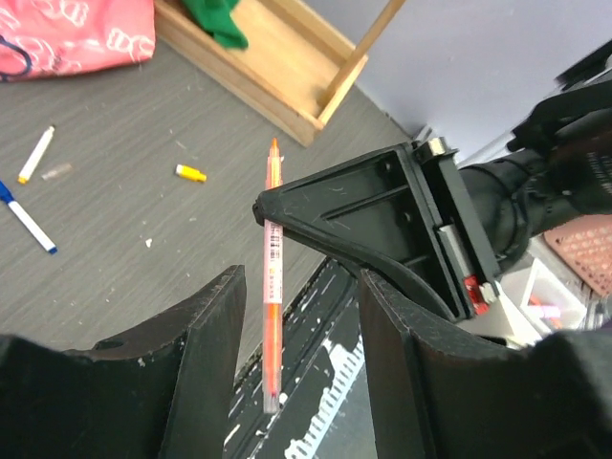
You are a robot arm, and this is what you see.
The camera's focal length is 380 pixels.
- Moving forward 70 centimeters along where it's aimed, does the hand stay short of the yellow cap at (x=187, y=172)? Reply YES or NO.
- NO.
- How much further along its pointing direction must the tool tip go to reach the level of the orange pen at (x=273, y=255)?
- 32 millimeters.
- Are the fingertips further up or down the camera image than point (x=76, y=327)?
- Up.
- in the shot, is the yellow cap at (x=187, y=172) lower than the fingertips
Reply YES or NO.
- NO.
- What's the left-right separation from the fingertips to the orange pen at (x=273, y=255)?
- Left by 15 millimeters.
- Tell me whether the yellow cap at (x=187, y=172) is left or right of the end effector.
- Left.
